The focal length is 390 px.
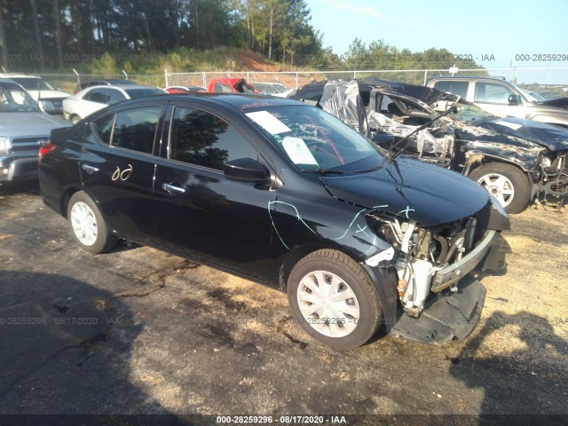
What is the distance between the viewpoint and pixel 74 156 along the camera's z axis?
407 cm

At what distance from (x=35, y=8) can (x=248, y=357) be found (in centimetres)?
4286

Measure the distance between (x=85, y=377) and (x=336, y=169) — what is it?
228cm

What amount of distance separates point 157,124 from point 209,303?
64.7 inches

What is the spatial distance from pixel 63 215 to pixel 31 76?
1172 cm

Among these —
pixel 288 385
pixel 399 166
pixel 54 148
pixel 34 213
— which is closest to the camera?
pixel 288 385

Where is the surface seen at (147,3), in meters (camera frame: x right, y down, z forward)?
(-15.58, -23.91, 44.88)

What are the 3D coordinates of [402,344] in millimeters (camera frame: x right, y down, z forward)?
(872, 971, 2889)

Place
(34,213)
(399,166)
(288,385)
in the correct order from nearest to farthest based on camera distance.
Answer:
(288,385), (399,166), (34,213)

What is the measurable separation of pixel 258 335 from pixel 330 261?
833mm

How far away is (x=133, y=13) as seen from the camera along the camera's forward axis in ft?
147

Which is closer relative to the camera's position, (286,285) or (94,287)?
(286,285)

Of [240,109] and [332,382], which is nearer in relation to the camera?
[332,382]

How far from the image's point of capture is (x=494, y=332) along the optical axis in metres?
3.05

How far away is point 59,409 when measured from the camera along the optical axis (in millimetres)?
2248

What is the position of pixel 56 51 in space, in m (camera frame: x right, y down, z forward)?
(-22.16, -15.77, 38.19)

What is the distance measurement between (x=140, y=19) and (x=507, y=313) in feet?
169

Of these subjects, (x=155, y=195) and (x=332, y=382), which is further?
(x=155, y=195)

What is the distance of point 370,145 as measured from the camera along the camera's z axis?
3.88 m

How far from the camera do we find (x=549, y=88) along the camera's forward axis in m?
14.5

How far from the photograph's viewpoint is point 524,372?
8.60 ft

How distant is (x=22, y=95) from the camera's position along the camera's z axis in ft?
23.6

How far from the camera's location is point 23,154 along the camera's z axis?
591cm
